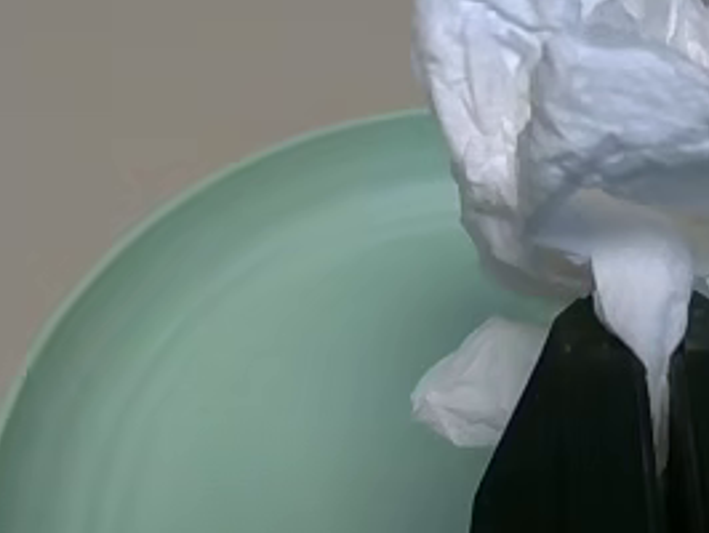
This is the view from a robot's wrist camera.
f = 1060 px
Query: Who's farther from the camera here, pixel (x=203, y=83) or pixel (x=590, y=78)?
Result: Of pixel (x=203, y=83) and pixel (x=590, y=78), the more remote from the camera is pixel (x=203, y=83).
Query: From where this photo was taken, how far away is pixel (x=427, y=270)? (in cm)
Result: Relative to the camera, pixel (x=427, y=270) sits at a depth of 25.2 cm.
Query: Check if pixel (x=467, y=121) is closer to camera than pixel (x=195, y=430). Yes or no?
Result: yes
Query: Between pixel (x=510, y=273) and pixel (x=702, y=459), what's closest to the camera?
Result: In the depth comparison of pixel (x=510, y=273) and pixel (x=702, y=459), the closer one is pixel (x=702, y=459).
